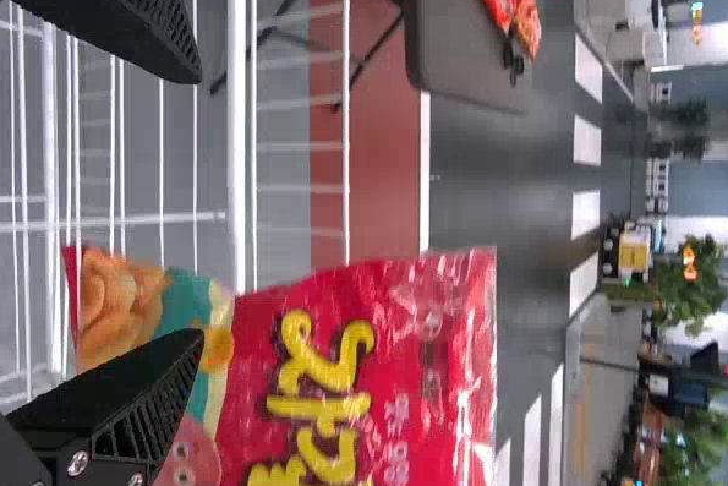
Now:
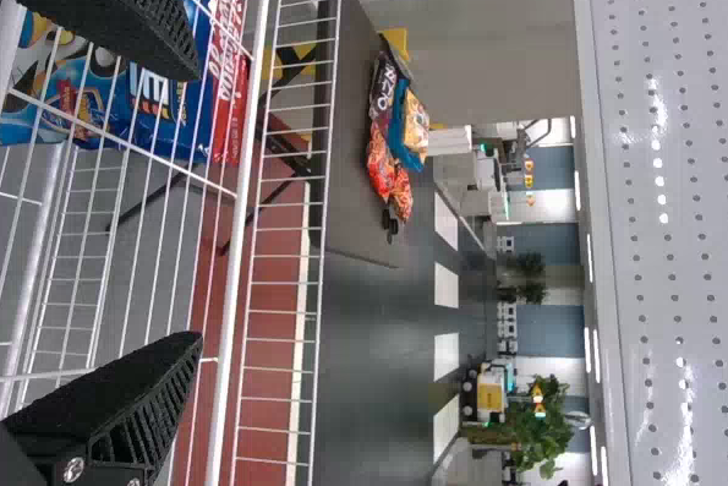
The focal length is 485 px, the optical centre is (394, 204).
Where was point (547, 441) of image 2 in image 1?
[696, 301]
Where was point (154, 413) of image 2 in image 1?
on the gripper
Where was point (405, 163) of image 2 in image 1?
out of view
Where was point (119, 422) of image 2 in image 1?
on the gripper
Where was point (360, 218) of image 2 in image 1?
[473, 53]
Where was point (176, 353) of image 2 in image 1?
on the gripper
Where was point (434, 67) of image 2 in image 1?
out of view
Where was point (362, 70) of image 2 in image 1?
out of view
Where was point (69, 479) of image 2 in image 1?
on the gripper
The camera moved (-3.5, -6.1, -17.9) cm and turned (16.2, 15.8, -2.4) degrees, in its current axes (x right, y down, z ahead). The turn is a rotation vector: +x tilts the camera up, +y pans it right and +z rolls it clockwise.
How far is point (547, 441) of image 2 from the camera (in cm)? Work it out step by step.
Same point in image 1: (696, 301)
Lens distortion: small
With the camera's turn undone = (696, 301) rotated by (-16.2, -15.8, 2.4) degrees = (546, 445)
Disparity in y = 445 - 441 = 4 px, too small to triangulate
Depth by eye ≈ 634.7 cm
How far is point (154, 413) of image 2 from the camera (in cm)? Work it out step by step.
Same point in image 1: it moves with the camera, so can't triangulate
Depth by eye ≈ 12.2 cm
